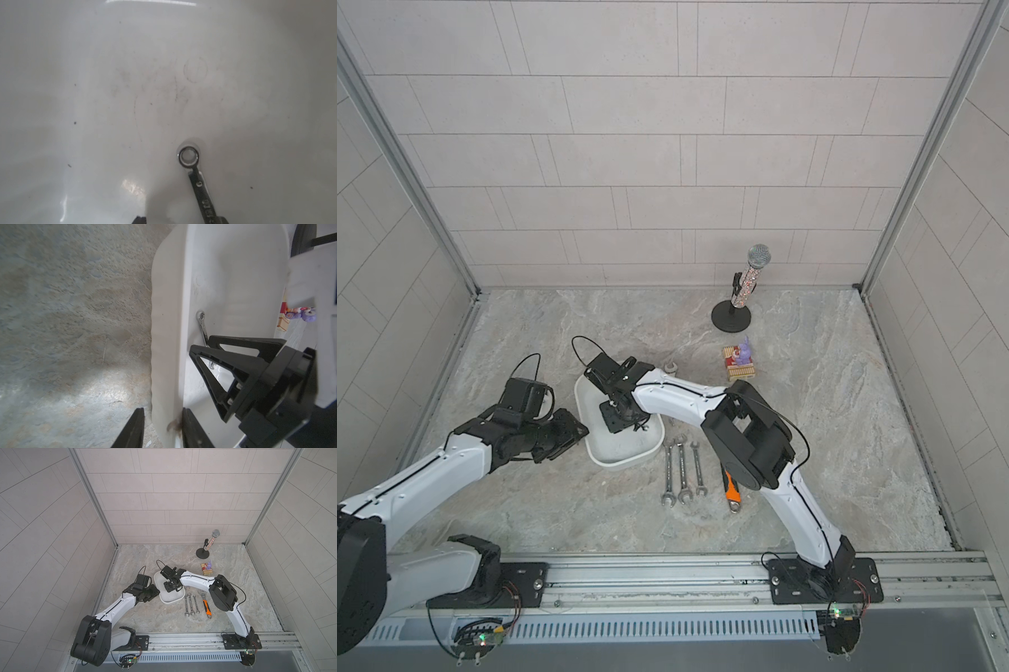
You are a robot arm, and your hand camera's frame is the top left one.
- Along the hand's own axes, what displacement gets it to the wrench @ column 200, row 189? Measure in cm.
- right 1.0 centimetres; up 1.1 centimetres; forward 1.0 centimetres
